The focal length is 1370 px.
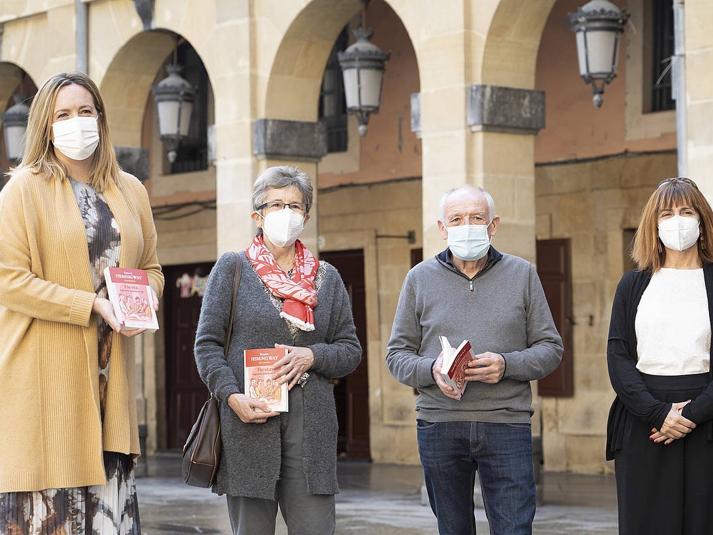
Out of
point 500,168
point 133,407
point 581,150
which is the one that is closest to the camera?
point 133,407

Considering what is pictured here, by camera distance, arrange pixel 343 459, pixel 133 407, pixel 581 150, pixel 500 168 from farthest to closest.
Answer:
pixel 343 459
pixel 581 150
pixel 500 168
pixel 133 407

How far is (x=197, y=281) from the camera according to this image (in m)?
17.1

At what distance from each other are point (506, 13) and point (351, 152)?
209 inches

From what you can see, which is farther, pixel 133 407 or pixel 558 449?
pixel 558 449

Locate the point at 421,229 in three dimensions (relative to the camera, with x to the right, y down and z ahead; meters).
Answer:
(0.69, -0.41, 14.57)

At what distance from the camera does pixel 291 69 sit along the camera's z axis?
11.6 meters

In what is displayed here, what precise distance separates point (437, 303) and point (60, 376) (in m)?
1.52

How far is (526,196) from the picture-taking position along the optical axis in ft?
33.2

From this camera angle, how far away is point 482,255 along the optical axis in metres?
5.26

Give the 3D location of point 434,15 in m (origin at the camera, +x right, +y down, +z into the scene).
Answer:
(0.58, -1.85, 10.11)

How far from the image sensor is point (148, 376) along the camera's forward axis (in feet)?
57.8

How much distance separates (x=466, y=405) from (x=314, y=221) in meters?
6.69

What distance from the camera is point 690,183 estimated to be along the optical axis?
5541 millimetres

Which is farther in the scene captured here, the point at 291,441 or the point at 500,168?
the point at 500,168

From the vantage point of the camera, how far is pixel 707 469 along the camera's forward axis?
5280 millimetres

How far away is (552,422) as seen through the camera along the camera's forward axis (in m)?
13.5

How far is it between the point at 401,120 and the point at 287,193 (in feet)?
31.1

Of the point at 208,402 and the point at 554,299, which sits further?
the point at 554,299

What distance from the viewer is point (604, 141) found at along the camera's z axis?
42.4ft

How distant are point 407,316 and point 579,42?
5437 millimetres

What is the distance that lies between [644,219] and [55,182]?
2.35m

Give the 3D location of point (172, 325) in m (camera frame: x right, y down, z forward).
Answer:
(-2.41, 0.76, 17.97)
